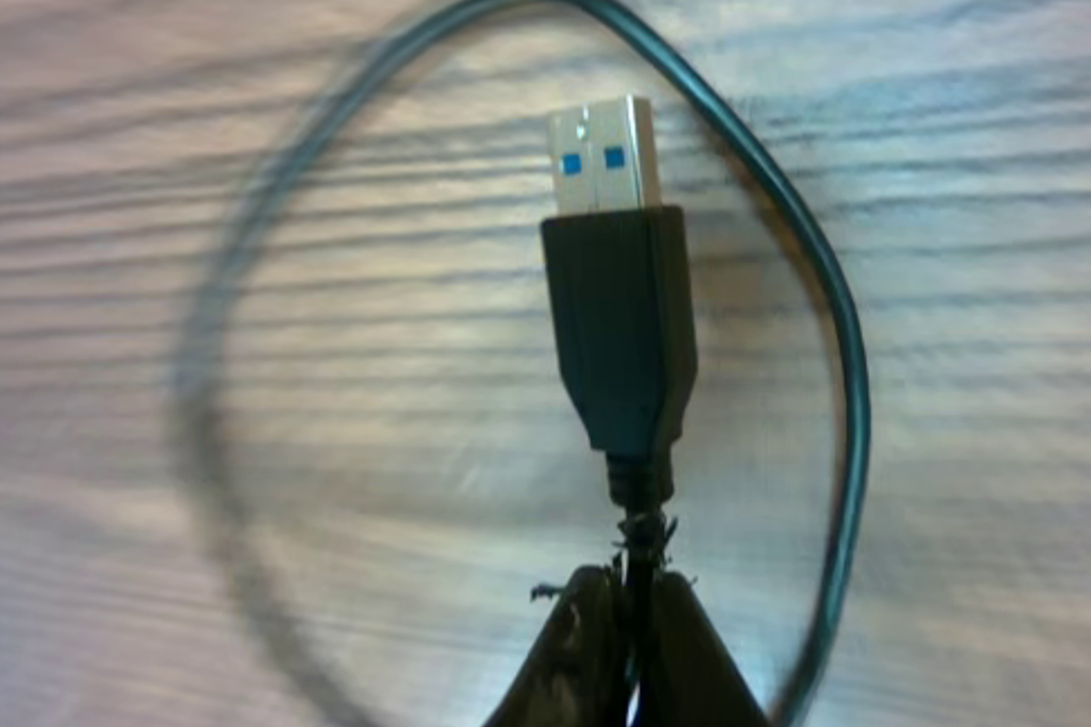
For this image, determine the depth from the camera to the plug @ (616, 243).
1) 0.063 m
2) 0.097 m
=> 2) 0.097 m
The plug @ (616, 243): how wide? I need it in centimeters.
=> 1.9 cm
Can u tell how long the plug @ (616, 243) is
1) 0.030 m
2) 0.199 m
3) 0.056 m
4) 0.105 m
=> 3) 0.056 m
